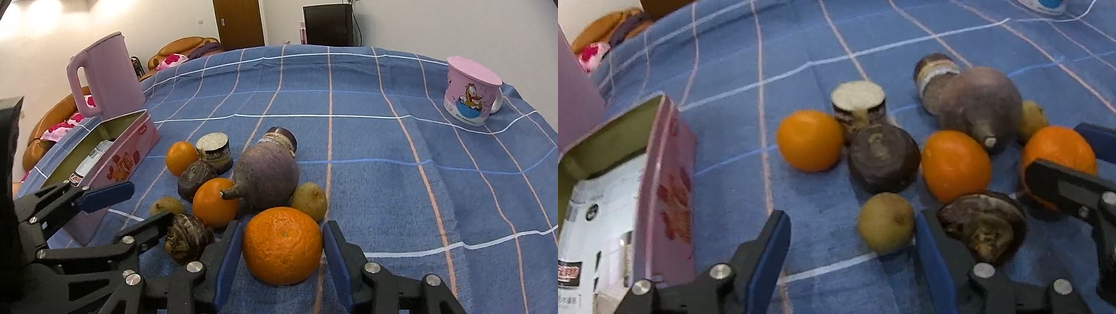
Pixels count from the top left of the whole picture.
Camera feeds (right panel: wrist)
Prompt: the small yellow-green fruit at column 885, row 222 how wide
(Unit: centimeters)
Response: 2.5

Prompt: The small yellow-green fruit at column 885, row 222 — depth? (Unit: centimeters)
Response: 11.2

